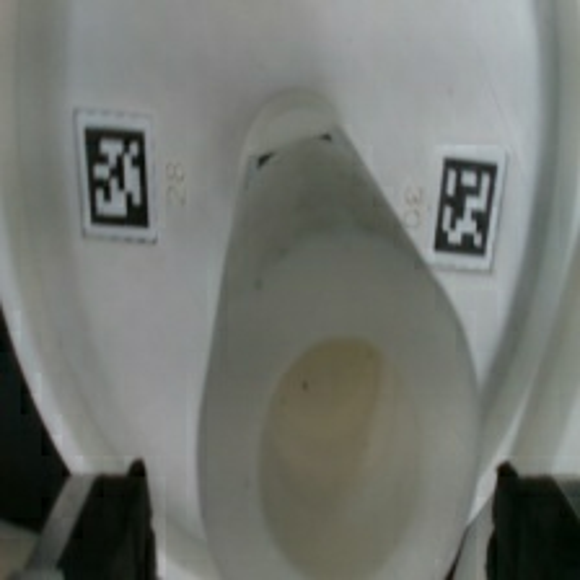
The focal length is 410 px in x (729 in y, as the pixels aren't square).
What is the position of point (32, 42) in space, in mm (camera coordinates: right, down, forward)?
(-85, -44, 132)

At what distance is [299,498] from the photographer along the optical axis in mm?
73

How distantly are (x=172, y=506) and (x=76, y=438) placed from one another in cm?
4.0

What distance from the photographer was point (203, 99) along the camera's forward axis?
14.1 centimetres

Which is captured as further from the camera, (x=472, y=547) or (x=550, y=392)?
(x=472, y=547)

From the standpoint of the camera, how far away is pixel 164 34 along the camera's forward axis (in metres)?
0.137

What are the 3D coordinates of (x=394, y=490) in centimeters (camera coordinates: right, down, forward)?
(1.7, 1.9, 6.9)

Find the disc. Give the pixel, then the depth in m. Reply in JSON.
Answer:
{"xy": [78, 337], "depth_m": 0.155}

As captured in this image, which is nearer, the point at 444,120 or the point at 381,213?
the point at 381,213

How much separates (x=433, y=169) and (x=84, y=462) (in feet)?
0.472

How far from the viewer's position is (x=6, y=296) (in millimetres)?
140

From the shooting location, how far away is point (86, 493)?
2.90 inches

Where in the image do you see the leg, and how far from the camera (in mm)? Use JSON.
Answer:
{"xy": [324, 389], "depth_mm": 83}

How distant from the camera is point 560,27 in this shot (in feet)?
0.450

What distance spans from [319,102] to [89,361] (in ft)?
0.337

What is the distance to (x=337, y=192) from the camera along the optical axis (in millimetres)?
64

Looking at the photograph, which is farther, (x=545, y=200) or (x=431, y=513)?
(x=545, y=200)

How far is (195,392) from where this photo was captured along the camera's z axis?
0.163 metres

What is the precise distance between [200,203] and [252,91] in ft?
0.096
